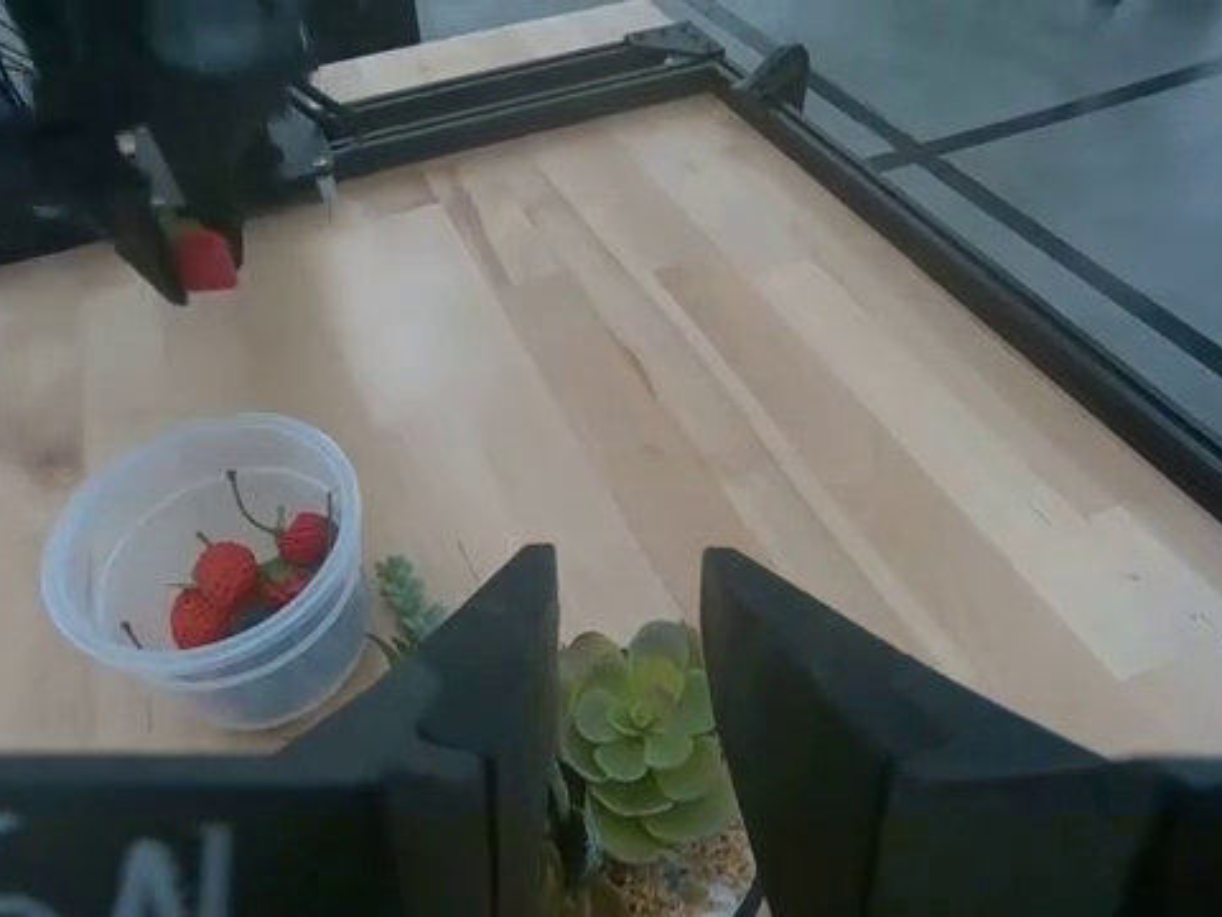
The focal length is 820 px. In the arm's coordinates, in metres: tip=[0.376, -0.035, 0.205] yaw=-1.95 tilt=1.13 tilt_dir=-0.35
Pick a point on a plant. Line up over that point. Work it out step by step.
Plant: pixel (640, 742)
Going straight down, the gripper lands: below the picture
Gap right in the picture ≈ 0.003 m
Gap up in the picture ≈ 0.042 m
Picture right, in the arm's axes = (cos(yaw), sin(yaw)) = (cos(-1.95), sin(-1.95)) = (-0.370, -0.929)
Picture up, in the arm's axes = (-sin(yaw), cos(yaw)) = (0.929, -0.370)
Move = gap right * picture right + gap up * picture up = 0.003 * (-0.370, -0.929) + 0.042 * (0.929, -0.370) = (0.038, -0.018) m
Goal = tip + move = (0.376, -0.035) + (0.038, -0.018) = (0.414, -0.053) m
Length of the move = sqrt(0.038^2 + (-0.018)^2) = 0.042 m
Already lined up (within 0.02 m)? 0.042 >= 0.02, so no
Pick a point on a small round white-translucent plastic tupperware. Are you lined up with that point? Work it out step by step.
Small round white-translucent plastic tupperware: pixel (123, 546)
Going straight down, the gripper lands: below the picture
Gap right in the picture ≈ -0.180 m
Gap up in the picture ≈ 0.123 m
Picture right, in the arm's axes = (cos(yaw), sin(yaw)) = (cos(-1.95), sin(-1.95)) = (-0.370, -0.929)
Picture up, in the arm's axes = (-sin(yaw), cos(yaw)) = (0.929, -0.370)
Move = gap right * picture right + gap up * picture up = -0.180 * (-0.370, -0.929) + 0.123 * (0.929, -0.370) = (0.181, 0.122) m
Goal = tip + move = (0.376, -0.035) + (0.181, 0.122) = (0.557, 0.087) m
Length of the move = sqrt(0.181^2 + 0.122^2) = 0.218 m
Lined up (within 0.02 m)? 0.218 >= 0.02, so no
